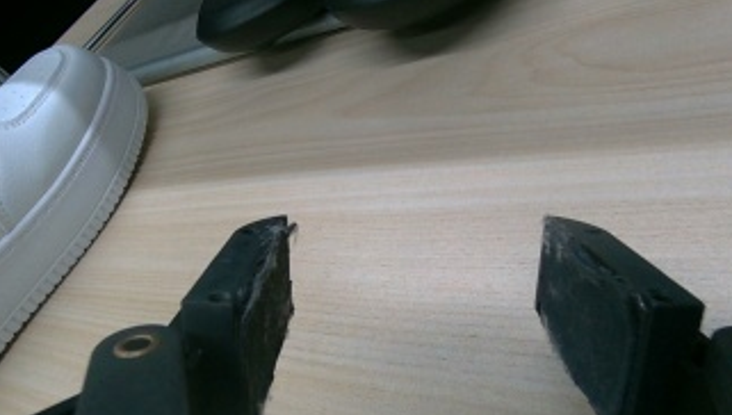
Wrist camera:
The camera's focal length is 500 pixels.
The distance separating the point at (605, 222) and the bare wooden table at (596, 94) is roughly 0.05 meters.
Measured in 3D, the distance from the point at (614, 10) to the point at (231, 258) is 0.16 meters.
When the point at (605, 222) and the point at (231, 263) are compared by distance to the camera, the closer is the point at (231, 263).
